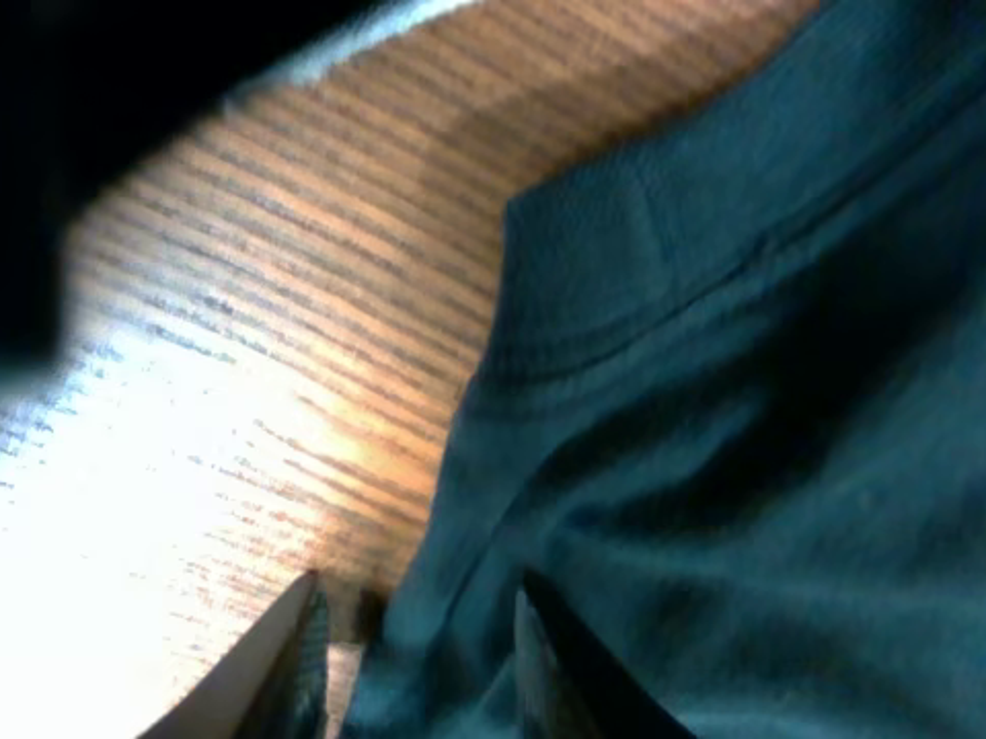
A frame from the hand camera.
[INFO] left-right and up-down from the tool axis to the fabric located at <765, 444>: Right by 5 centimetres / up by 2 centimetres
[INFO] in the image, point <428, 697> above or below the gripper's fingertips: Below
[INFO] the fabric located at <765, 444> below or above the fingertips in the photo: Above
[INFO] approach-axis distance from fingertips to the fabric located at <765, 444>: 1 centimetre
